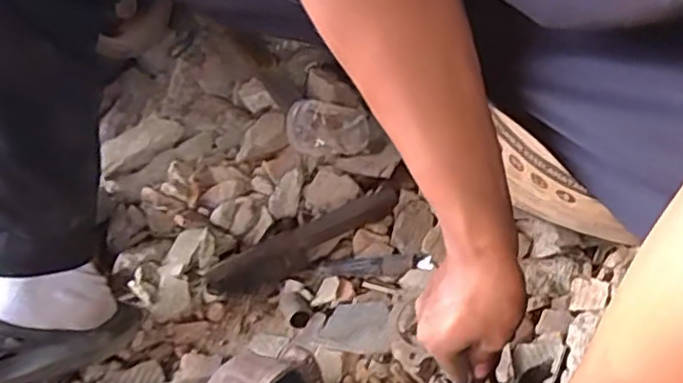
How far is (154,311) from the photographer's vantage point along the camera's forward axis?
2.453 feet

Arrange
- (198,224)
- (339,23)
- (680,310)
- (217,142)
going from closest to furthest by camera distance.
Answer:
(680,310)
(339,23)
(198,224)
(217,142)

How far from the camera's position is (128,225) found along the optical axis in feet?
2.717

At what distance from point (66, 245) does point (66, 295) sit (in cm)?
5.3

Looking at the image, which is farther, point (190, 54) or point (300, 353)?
point (190, 54)

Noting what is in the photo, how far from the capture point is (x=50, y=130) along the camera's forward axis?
612mm

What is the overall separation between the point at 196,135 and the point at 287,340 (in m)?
0.339

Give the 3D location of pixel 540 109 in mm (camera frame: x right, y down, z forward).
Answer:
(120, -49, 371)

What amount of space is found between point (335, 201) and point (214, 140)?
0.211 meters

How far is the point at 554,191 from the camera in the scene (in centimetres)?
56.8

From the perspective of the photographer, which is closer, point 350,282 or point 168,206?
point 350,282

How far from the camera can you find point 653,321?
242 millimetres

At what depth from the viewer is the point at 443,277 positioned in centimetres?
42.6

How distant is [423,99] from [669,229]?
0.175 meters

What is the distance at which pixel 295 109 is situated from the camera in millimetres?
841

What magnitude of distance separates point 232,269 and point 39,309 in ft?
0.617

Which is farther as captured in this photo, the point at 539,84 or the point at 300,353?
the point at 300,353

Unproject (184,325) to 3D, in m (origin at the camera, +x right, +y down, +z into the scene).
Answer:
(-0.174, 0.155, 0.745)

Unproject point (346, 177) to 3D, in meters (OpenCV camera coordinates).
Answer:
(0.010, -0.015, 0.795)

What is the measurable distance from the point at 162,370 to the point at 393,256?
0.277 meters

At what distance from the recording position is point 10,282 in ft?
2.156

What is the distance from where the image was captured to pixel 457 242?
39.9 cm

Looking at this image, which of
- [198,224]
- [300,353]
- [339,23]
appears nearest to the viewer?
[339,23]
